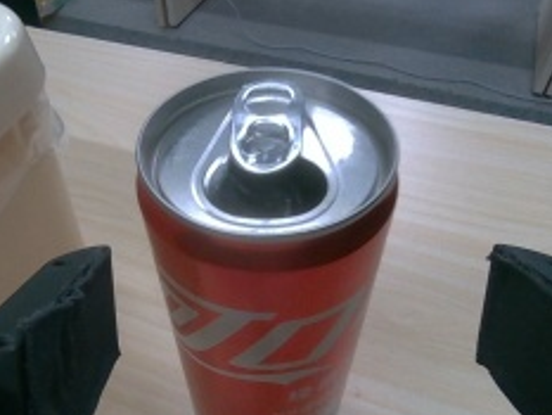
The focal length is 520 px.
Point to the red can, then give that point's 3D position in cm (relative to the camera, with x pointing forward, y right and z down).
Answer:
[271,273], at (9.8, -0.1, 1.3)

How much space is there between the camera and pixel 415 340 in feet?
0.790

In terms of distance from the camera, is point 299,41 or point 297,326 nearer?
point 297,326

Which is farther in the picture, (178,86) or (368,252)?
(178,86)

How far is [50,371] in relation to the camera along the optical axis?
6.8cm

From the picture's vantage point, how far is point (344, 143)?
4.33 inches

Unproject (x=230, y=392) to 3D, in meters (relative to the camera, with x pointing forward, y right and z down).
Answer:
(0.136, -0.012, 0.050)

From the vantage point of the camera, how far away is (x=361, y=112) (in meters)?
0.116

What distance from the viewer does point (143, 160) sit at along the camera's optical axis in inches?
4.09

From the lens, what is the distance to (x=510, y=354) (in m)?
0.088

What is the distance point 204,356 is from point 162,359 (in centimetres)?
11.3

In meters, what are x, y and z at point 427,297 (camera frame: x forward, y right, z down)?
(0.258, 0.075, 0.045)

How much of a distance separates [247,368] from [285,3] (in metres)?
1.929

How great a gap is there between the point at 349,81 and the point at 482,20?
0.611m

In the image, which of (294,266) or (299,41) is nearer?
(294,266)

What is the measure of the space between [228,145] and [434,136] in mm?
265

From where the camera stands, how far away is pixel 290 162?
106 millimetres

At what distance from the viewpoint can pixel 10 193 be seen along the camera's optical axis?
0.138 metres
